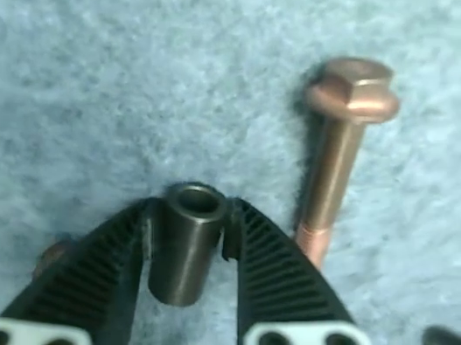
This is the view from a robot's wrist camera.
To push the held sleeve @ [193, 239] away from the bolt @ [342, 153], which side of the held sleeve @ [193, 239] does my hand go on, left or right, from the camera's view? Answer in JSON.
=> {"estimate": "right"}
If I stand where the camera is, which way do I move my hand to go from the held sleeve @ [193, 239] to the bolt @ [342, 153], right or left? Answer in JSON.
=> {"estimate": "right"}
